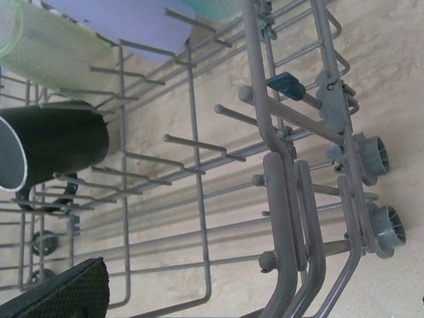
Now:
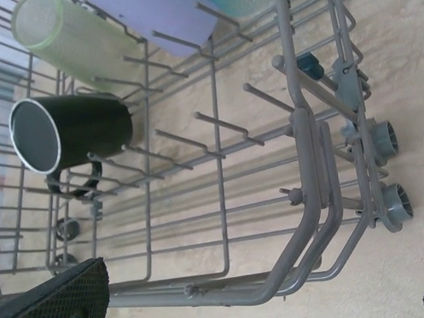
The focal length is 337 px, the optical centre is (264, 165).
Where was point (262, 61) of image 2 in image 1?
[244, 67]
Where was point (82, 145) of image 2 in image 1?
[54, 158]
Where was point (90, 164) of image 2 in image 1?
[63, 178]
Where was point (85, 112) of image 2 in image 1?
[55, 123]
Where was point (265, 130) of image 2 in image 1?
[247, 143]
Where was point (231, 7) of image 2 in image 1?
[207, 10]
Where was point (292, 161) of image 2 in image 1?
hidden
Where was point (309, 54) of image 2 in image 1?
[287, 74]
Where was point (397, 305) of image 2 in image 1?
out of view
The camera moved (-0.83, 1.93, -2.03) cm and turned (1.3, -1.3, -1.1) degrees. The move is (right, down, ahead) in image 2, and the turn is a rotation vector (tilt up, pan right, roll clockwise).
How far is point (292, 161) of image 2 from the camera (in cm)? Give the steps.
Match in image 1: hidden, so can't triangulate
Depth by eye ≈ 30.4 cm
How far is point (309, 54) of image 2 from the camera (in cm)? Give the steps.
Match in image 1: (287, 74)
Lens distortion: small
Without the rotation = (287, 74) rotated by (-1.3, 1.3, 1.1) degrees = (296, 83)
Disparity in y = 83 − 54 = 29 px
Pixels from centre = 83 − 165 = -82 px
Depth = (focal length × move down − pixels from centre × move ahead) ÷ disparity = (337 × 1.93 − (-82) × (-2.03)) ÷ 29 = (650.41 − 166.46) ÷ 29 = 483.95 ÷ 29 = 16.7 cm
